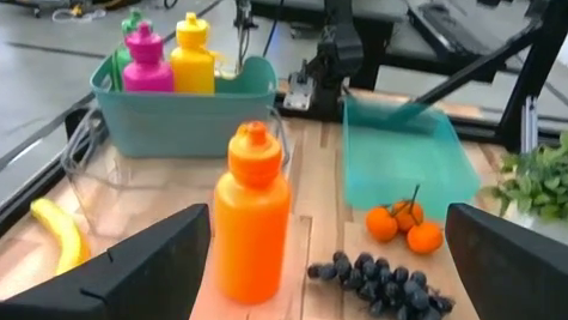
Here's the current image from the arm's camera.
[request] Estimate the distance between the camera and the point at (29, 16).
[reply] roughly 3.922 meters
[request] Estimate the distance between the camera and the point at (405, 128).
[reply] roughly 0.754 meters
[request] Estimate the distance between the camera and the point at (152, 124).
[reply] roughly 0.574 meters
